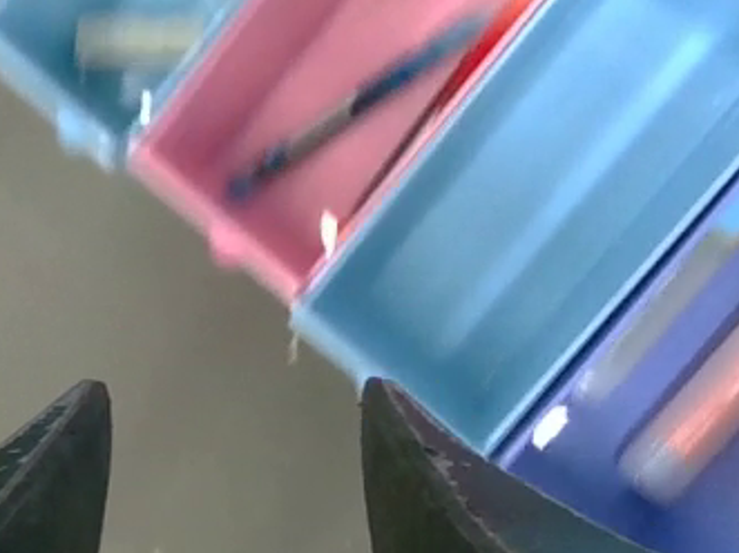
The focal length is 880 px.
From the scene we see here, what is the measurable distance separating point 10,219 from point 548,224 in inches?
8.73

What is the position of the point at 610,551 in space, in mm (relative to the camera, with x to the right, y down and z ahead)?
(22, 25, 82)

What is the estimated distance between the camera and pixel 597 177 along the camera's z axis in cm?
33.5

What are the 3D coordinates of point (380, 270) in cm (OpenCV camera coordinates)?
(0.4, -0.2, 34.2)

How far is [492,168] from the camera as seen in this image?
0.338 m

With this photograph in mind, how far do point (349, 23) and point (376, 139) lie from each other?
0.047 m

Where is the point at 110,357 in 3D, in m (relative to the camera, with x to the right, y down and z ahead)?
(-0.109, 0.034, 0.358)

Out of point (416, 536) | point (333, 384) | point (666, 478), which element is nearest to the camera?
point (416, 536)

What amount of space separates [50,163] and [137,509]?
151 mm

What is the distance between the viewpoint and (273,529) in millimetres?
352

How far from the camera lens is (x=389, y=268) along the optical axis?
34.2 cm

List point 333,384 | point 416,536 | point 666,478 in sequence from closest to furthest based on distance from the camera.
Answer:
point 416,536
point 666,478
point 333,384

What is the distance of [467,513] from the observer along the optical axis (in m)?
0.090

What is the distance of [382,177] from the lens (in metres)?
0.340

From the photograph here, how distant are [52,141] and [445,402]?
0.197m

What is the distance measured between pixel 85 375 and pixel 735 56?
0.279 meters

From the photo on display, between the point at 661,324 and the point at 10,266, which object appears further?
the point at 10,266

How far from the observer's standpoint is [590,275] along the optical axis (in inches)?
12.98

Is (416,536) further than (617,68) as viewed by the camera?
No

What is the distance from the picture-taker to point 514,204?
0.338 meters

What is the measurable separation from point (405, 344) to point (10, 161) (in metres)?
0.185

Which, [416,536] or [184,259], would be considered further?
[184,259]

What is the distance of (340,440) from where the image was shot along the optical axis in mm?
349
